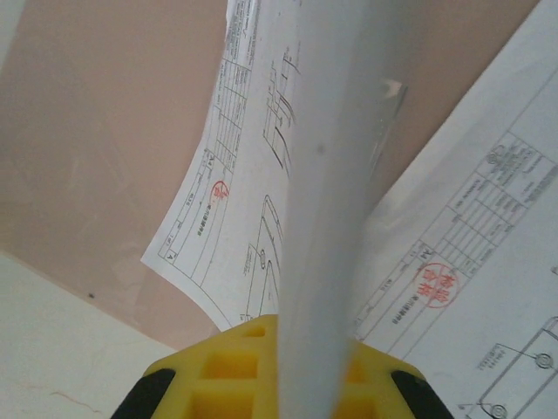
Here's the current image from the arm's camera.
1. How many cm is the round red stamp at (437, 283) from the camera along each axis? The axes are x right, y up, z backward; give signed x, y, z.
(8.9, -4.1, -19.0)
